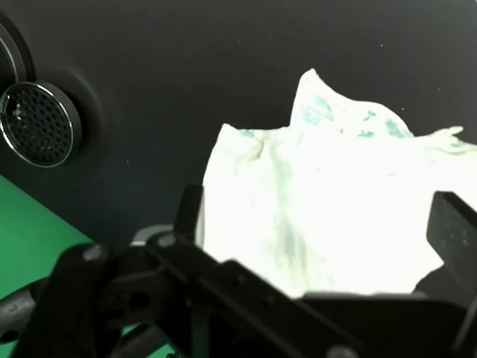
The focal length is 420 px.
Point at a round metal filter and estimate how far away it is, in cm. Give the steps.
Pixel: (40, 124)
Edges: (6, 89), (70, 153)
Size in pixels = √((70 − 6)² + (153 − 89)²) = 91 px
Physical size ≈ 9.0 cm
Distance = focal length × physical size / size in pixels = 420 × 9.0 / 91 = 41.5 cm
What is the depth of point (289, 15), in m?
0.356
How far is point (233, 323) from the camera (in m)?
0.084
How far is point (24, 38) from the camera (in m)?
0.434
